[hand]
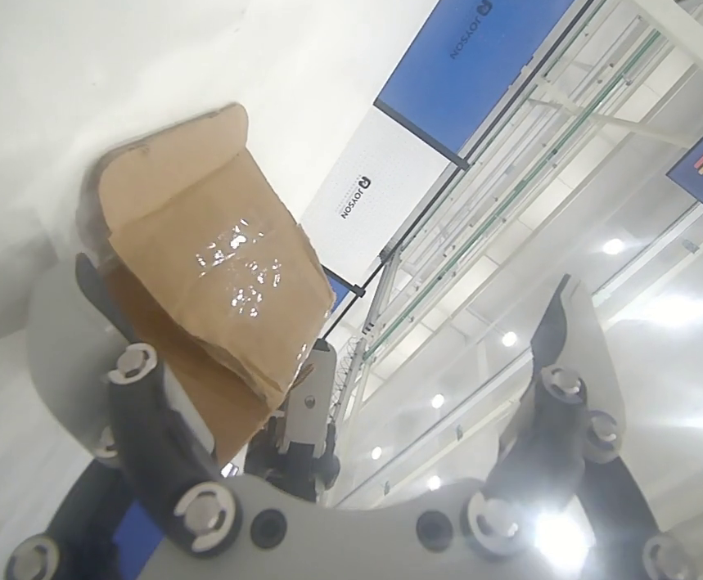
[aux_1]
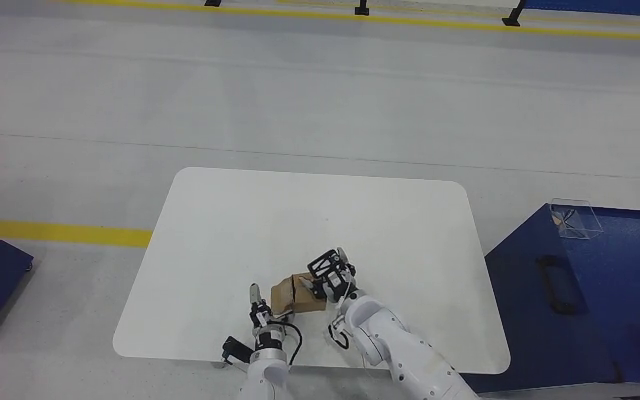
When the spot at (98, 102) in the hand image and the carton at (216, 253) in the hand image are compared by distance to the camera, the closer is the spot at (98, 102) in the hand image.
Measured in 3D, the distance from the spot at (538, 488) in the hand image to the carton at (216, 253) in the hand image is 11.0 cm.
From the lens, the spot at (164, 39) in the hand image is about 9.1 cm away.
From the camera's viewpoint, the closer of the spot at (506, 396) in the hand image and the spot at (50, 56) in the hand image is the spot at (50, 56) in the hand image.
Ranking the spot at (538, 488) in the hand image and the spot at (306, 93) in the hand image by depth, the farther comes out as the spot at (306, 93) in the hand image.
